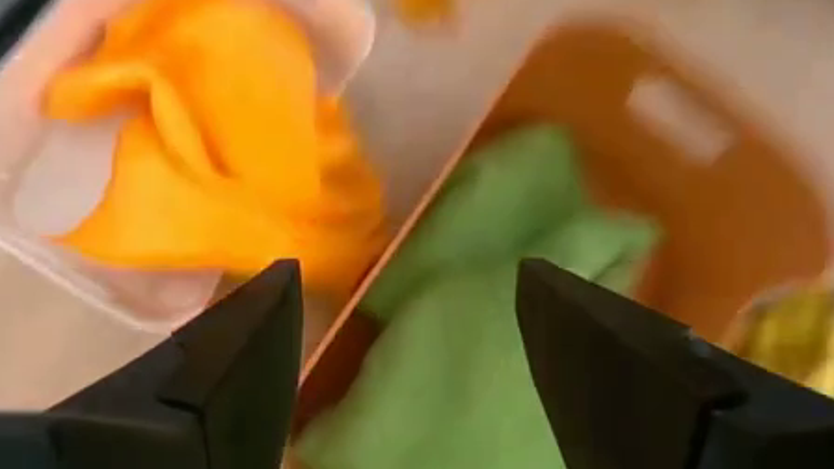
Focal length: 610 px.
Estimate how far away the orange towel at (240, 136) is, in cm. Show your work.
Real size ≈ 15.9 cm
Opposite edges: (46, 112), (360, 151)
Apparent size = √((360 − 46)² + (151 − 112)²) = 316 px
Depth = focal length × real size ÷ apparent size = 610 × 15.9 ÷ 316 = 30.7 cm
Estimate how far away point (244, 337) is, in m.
0.076
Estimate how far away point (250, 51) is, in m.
0.303
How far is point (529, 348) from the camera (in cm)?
10.5
